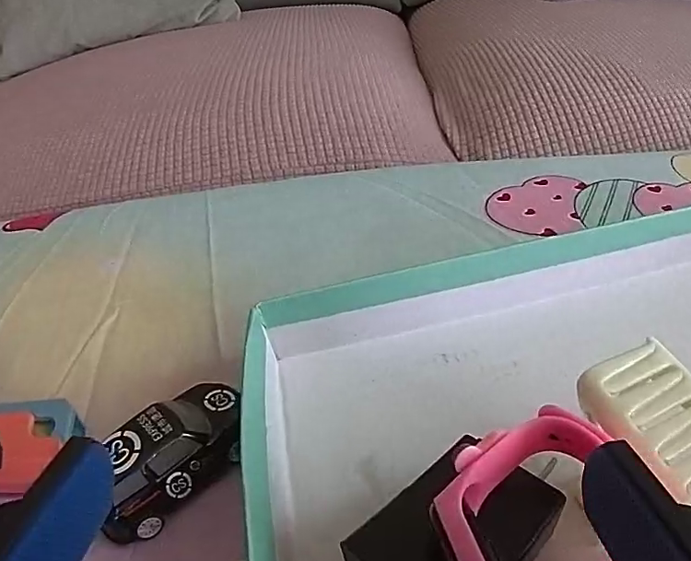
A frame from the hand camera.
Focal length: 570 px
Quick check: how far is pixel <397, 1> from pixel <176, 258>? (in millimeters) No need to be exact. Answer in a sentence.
The distance from pixel <397, 1> to pixel <176, 258> is 711 mm.
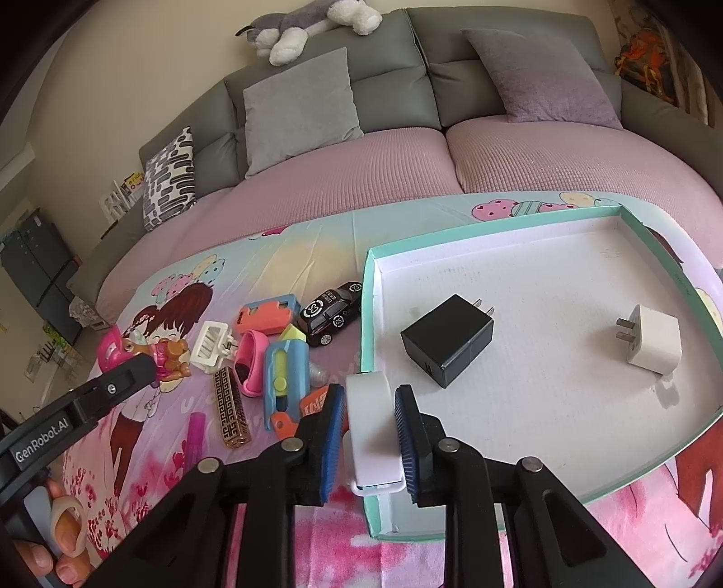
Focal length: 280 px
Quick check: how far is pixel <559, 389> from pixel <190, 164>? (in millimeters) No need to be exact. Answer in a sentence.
The distance from pixel <559, 389> to pixel <190, 164> is 1327 mm.
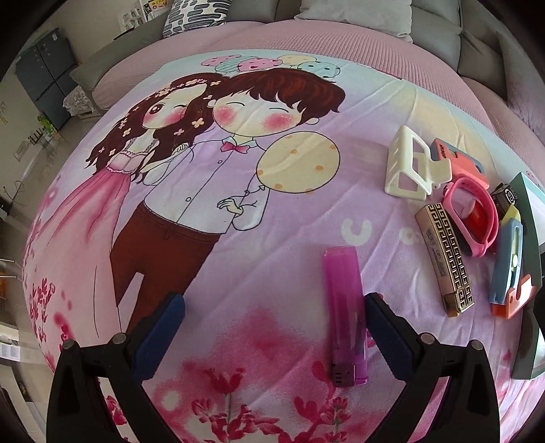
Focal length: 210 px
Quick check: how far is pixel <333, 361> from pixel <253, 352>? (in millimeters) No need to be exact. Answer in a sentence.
The distance from pixel <333, 361> to pixel <253, 352> is 45 mm.
